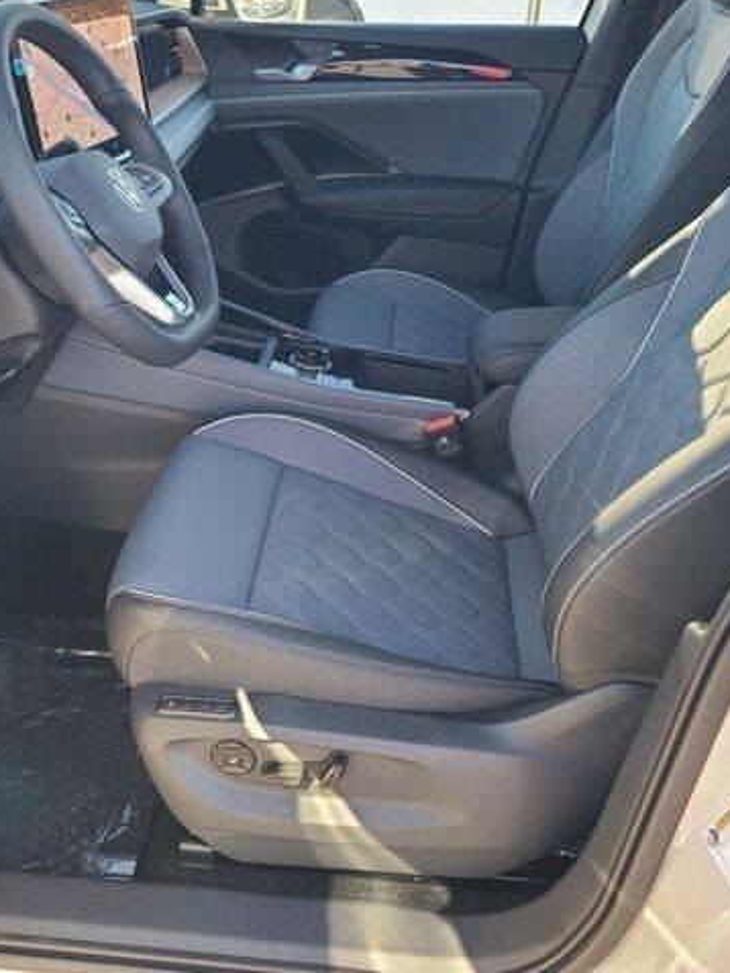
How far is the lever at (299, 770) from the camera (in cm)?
93.4
